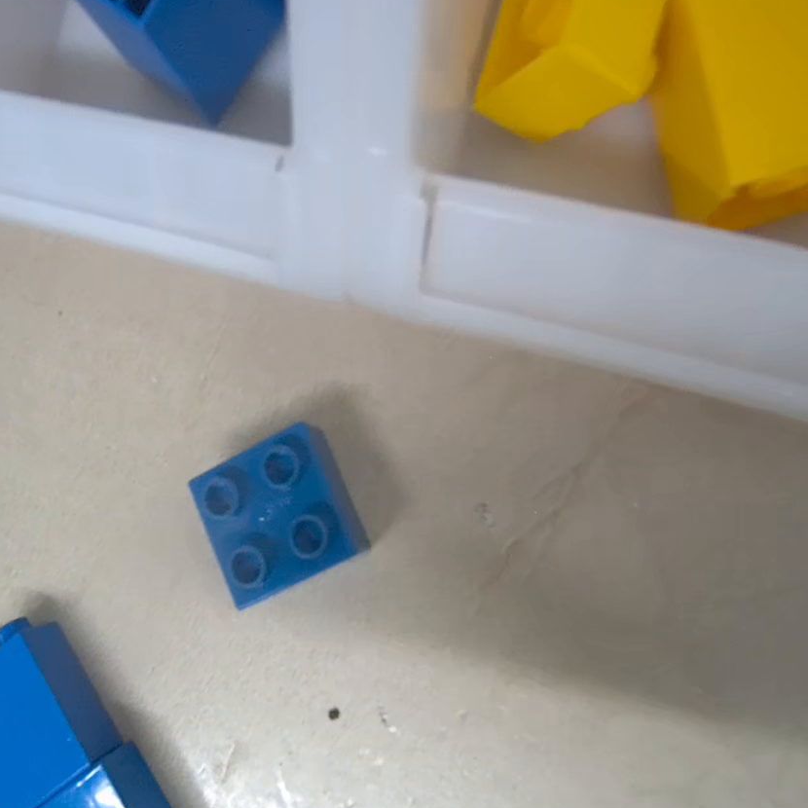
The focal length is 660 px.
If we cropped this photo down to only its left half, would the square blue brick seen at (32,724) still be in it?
Yes
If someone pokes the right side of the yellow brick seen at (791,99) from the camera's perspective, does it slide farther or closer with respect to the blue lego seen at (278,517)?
Closer
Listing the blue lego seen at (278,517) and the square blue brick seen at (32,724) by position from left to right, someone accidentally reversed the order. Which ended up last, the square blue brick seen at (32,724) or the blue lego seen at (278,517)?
The square blue brick
